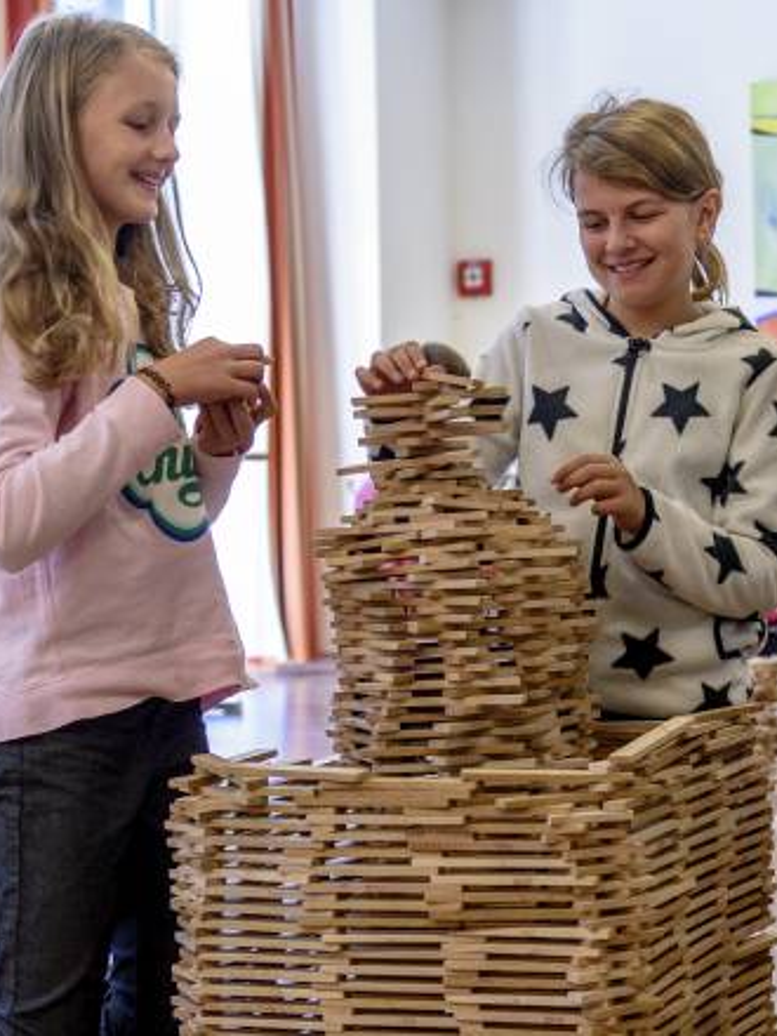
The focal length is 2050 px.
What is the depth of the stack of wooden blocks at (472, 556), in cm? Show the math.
Endpoints: (447, 374), (447, 774)
Actual span ≈ 38.4 cm
Span in the image = 774 − 374 = 400 px
Depth = focal length × actual span / span in the image = 2050 × 38.4 / 400 = 196.8 cm
